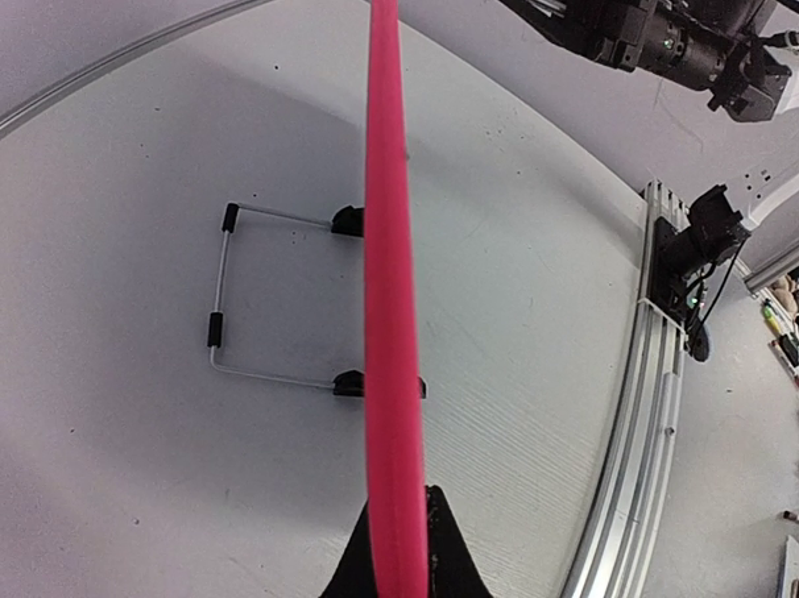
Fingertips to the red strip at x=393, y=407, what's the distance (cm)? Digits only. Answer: 5.3
